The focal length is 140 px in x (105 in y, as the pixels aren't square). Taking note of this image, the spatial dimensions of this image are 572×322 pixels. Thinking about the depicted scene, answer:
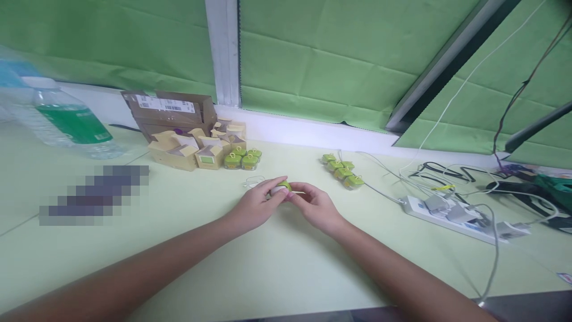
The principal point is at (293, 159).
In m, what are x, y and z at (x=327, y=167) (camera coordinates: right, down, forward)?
(0.122, 0.038, 0.516)

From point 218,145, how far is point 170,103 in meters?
0.186

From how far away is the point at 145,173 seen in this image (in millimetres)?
381

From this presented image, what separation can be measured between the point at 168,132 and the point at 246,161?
212mm

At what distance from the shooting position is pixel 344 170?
0.466 metres

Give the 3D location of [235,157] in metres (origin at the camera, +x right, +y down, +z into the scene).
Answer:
(-0.174, -0.008, 0.428)

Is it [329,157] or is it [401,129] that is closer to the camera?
[329,157]

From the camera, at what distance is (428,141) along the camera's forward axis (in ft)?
2.417

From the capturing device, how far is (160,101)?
0.372 m

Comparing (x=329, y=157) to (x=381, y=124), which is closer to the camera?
(x=329, y=157)

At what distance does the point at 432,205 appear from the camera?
40.0 cm

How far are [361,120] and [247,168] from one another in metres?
0.637

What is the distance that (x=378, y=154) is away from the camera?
74.5cm

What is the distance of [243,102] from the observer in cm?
60.4

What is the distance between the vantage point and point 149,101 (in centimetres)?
36.8

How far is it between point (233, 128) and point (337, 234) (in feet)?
1.532

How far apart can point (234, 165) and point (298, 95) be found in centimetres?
46.1

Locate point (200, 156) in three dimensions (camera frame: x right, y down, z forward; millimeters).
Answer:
(-250, -9, 383)

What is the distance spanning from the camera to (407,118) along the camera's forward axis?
0.696 meters

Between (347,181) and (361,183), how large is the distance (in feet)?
0.135
